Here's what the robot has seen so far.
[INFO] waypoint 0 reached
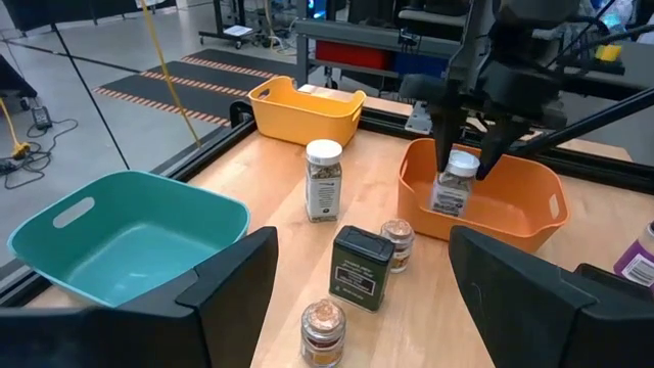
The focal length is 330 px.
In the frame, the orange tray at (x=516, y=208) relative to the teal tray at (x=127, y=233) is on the right.
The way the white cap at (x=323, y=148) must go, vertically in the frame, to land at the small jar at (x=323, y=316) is down.
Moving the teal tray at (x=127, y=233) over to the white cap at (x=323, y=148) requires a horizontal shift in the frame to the right.
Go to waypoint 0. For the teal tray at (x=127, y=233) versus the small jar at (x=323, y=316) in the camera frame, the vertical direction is up.
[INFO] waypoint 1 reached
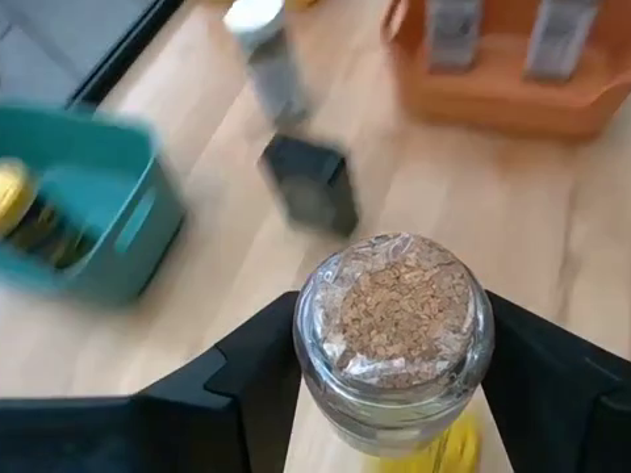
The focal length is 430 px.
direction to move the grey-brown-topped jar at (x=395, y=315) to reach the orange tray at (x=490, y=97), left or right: right
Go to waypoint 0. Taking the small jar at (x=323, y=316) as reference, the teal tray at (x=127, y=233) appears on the left side in the photo.
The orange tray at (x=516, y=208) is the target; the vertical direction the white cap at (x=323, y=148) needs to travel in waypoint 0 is down.
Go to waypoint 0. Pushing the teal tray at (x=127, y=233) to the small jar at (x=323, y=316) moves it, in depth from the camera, closer
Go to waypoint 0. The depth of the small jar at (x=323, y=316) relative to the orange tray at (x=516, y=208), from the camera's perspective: closer.
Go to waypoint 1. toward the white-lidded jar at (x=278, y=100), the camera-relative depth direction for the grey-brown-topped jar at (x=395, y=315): farther
